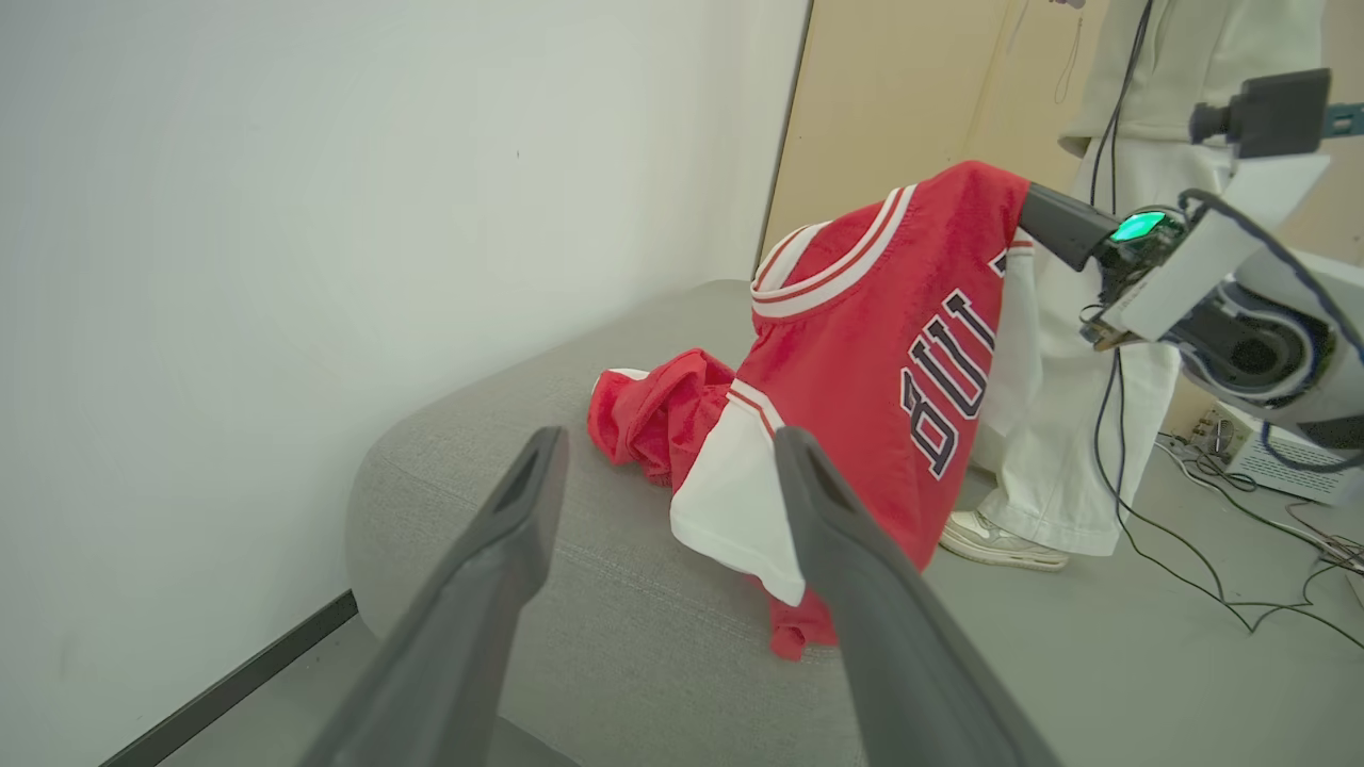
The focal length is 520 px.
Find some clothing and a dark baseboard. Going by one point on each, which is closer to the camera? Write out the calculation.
Clothing: pixel (878, 286), depth ≈ 28.3 cm
Dark baseboard: pixel (167, 736), depth ≈ 49.6 cm
Compare the depths: 28.3 < 49.6
Closer to the camera: clothing
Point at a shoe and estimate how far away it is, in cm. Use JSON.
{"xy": [973, 539], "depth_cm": 95.3}
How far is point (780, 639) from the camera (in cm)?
35.9
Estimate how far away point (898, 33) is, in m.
1.265
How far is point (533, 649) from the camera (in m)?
0.433
